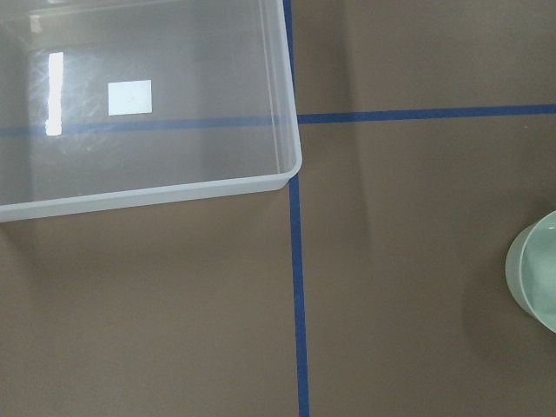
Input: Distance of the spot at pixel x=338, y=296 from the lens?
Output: about 39.7 centimetres
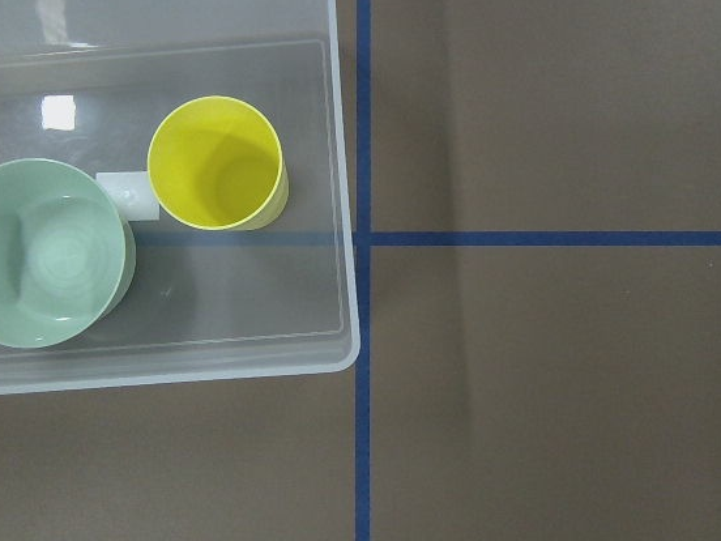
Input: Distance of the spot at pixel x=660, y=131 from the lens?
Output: about 41.9 centimetres
